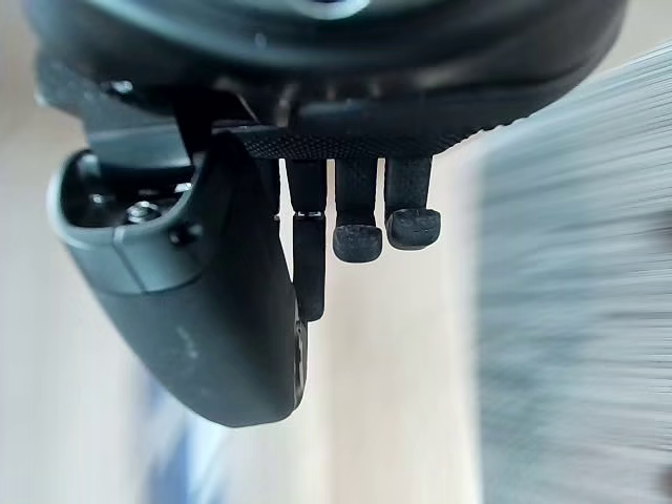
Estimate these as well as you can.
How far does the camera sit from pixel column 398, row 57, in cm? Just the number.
4.4

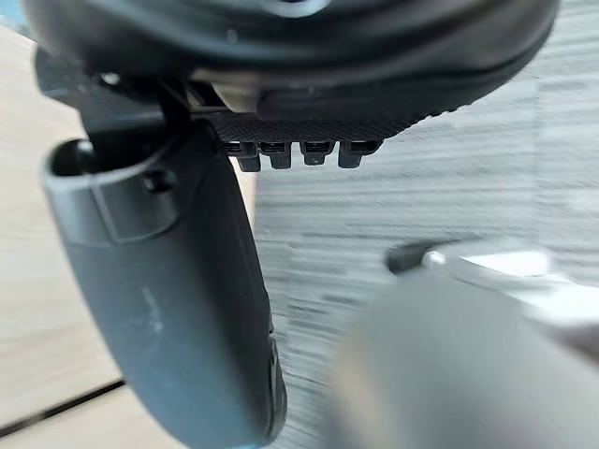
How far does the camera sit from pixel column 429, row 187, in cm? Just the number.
57.2

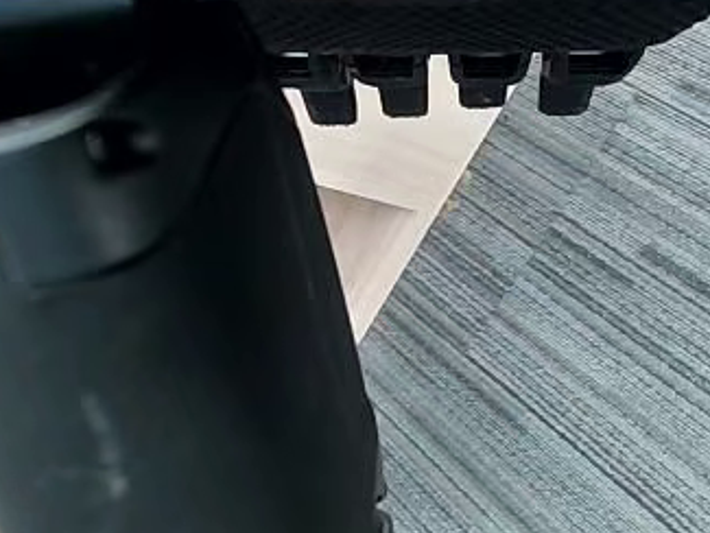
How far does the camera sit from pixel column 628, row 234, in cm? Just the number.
60.0

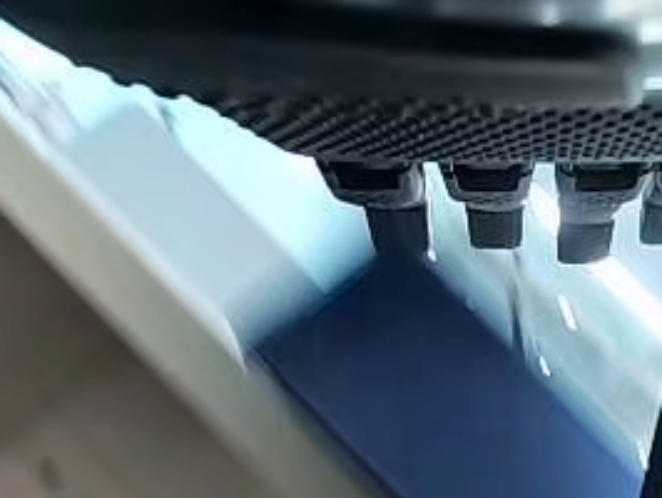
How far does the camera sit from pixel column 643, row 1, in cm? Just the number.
4.5

